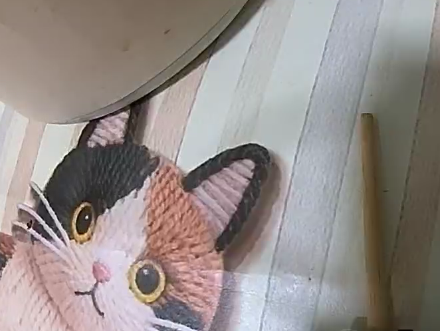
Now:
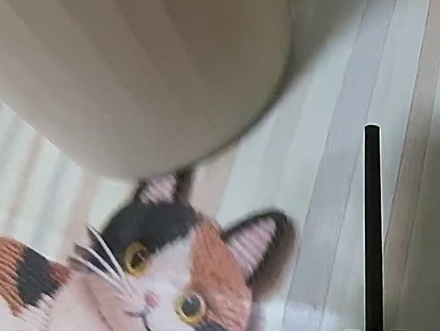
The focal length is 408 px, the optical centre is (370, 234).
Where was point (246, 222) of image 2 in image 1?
[215, 164]
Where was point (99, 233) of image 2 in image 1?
[42, 191]
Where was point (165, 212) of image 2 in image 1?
[116, 158]
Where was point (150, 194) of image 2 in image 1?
[98, 136]
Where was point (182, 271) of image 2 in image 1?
[136, 234]
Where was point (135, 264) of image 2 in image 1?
[82, 228]
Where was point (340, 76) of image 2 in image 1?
out of view
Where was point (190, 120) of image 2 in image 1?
[134, 31]
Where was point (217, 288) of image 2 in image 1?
[180, 255]
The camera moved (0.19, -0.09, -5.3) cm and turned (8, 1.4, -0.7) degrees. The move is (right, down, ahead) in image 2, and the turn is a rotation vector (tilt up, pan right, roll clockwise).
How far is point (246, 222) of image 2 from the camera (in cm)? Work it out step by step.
Match in image 1: (215, 164)
Lens distortion: too large to triangulate
Estimated depth ≈ 18.7 cm
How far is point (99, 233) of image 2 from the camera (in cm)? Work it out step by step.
Match in image 1: (42, 191)
Lens distortion: too large to triangulate
Estimated depth ≈ 18.3 cm
